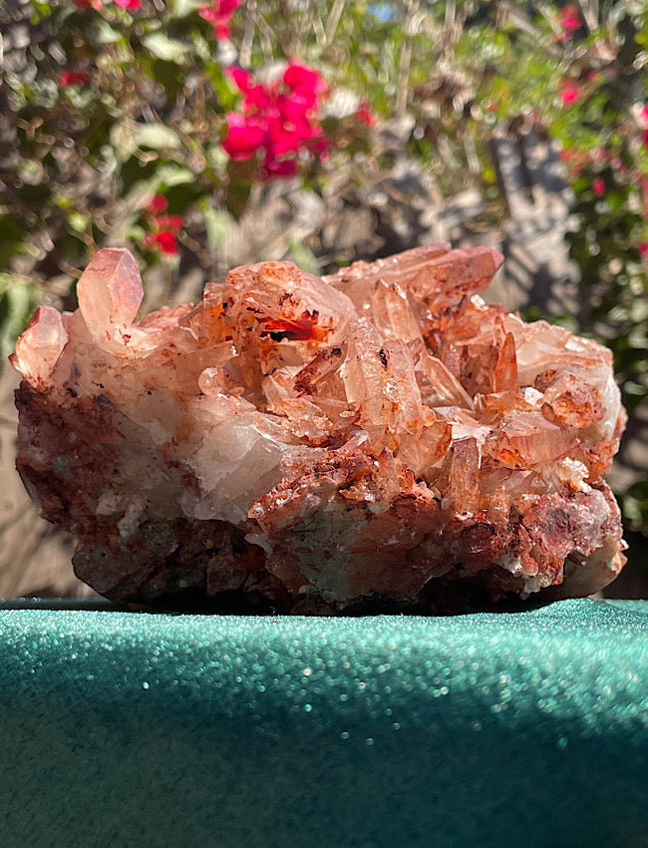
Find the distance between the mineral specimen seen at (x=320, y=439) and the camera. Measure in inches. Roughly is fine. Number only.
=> 13
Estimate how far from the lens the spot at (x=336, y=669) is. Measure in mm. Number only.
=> 271
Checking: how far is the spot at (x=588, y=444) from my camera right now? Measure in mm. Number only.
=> 348
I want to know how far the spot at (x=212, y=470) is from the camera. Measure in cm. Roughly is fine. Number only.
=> 32
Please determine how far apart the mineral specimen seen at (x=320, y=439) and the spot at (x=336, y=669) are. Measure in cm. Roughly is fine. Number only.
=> 7
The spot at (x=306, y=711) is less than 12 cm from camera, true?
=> nope
